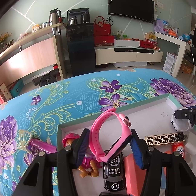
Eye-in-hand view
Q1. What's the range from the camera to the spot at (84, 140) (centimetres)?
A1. 9.0

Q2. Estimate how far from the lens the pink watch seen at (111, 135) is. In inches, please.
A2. 6.5

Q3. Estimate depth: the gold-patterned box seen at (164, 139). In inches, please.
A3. 4.7

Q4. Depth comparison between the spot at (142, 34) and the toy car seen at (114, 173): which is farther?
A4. spot at (142, 34)

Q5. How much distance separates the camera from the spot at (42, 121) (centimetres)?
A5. 20.4

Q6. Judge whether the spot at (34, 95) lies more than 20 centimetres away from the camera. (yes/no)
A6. Yes

